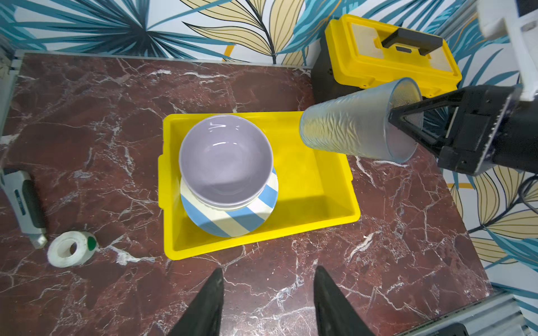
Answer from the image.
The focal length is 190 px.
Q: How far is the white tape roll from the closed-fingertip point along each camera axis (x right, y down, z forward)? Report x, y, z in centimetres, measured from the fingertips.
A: (-34.8, 8.9, 22.1)
